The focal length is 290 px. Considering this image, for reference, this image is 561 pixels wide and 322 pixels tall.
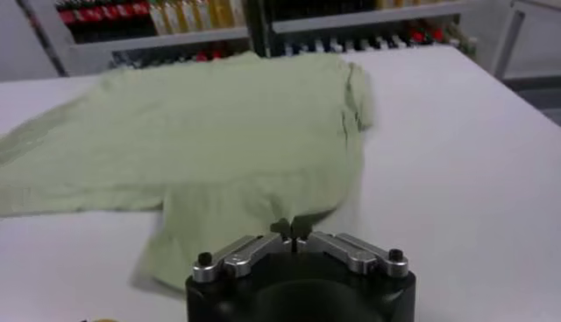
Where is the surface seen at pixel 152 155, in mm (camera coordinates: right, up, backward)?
(-173, 12, -384)

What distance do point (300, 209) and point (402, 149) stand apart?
148mm

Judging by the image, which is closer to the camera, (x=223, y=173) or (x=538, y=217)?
(x=538, y=217)

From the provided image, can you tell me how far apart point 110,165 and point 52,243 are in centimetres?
11.9

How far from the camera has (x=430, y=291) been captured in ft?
0.669

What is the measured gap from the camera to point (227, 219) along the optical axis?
281 mm

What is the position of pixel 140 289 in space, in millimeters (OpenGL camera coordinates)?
(-114, -100, -231)

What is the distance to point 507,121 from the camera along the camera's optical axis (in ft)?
1.164

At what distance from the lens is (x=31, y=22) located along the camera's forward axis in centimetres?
123.5

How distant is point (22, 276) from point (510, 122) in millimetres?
540

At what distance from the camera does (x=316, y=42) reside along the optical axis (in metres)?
1.372

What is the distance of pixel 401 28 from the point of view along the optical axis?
1.382m

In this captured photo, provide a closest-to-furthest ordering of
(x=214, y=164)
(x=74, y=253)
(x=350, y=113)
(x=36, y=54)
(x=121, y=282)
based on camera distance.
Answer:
(x=121, y=282)
(x=74, y=253)
(x=214, y=164)
(x=350, y=113)
(x=36, y=54)

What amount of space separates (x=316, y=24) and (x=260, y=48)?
255 millimetres

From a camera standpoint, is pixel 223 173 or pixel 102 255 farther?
pixel 223 173

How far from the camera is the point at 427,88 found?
1.462 ft

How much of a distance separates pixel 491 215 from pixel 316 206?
151 millimetres

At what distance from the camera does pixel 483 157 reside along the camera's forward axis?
12.14 inches

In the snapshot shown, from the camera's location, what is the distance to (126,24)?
1.309m

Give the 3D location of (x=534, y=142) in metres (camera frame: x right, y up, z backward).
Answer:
(0.278, 0.025, -0.319)

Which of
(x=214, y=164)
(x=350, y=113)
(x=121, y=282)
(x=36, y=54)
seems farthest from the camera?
(x=36, y=54)

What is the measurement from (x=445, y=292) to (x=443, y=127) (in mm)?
226

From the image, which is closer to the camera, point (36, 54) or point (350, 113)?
point (350, 113)
